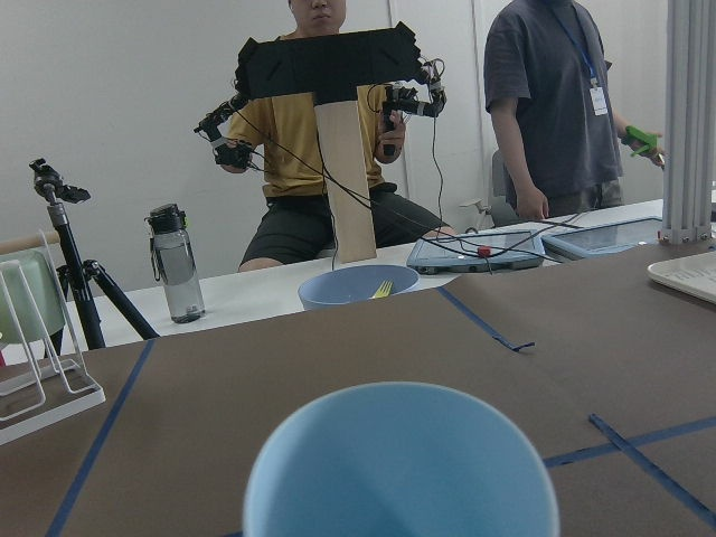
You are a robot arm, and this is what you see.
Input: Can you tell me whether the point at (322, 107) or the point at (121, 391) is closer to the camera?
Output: point at (121, 391)
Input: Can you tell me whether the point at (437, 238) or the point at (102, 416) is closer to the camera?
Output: point at (102, 416)
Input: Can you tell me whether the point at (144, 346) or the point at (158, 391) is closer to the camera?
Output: point at (158, 391)
